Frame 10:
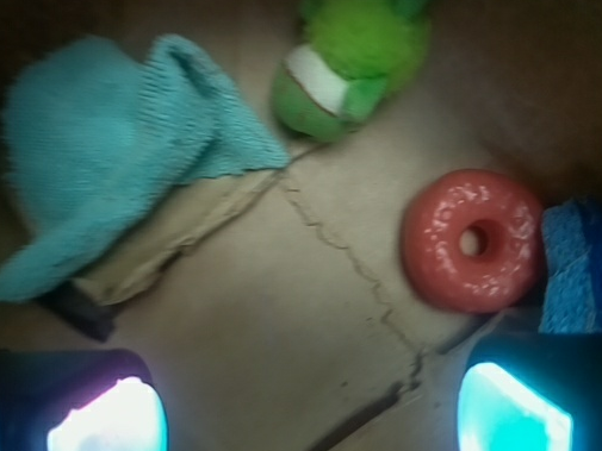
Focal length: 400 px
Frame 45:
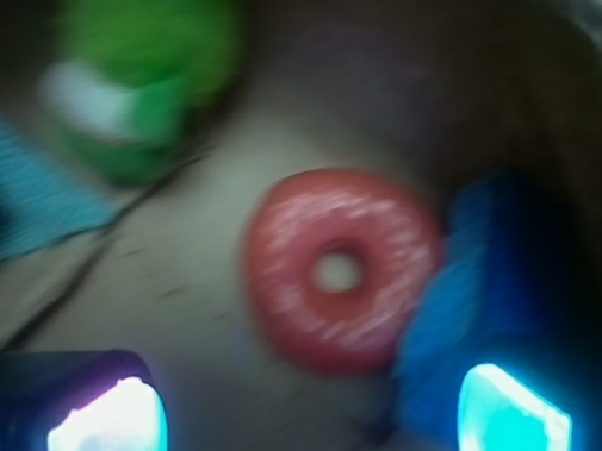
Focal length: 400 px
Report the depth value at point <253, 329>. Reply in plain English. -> 11.0 centimeters, roughly.
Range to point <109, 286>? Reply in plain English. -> It's about 10.5 centimeters away.
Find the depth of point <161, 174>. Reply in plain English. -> It's roughly 10.4 centimeters from the lens.
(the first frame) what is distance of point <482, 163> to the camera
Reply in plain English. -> 15.6 centimeters, roughly.
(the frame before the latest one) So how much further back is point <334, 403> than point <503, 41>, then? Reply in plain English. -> My estimate is 2.5 centimeters.
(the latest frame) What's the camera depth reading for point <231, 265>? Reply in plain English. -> 11.2 centimeters.
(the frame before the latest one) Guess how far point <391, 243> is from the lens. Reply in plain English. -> About 15.5 centimeters.
